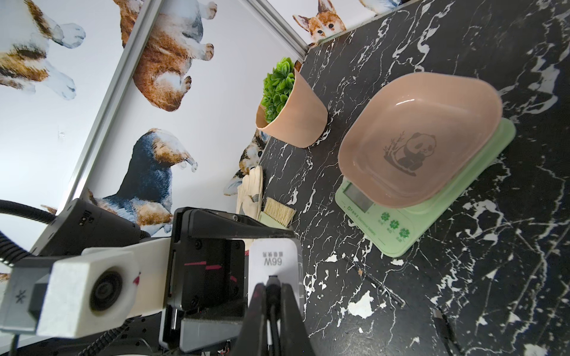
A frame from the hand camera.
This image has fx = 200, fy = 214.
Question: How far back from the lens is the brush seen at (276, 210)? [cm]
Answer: 47.7 cm.

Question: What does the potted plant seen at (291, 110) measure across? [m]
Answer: 0.136 m.

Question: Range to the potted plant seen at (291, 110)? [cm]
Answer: 38.0 cm.

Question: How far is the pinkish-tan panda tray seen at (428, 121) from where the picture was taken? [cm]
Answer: 24.3 cm.

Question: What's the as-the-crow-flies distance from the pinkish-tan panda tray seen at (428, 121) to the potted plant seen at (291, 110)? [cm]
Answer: 21.6 cm.

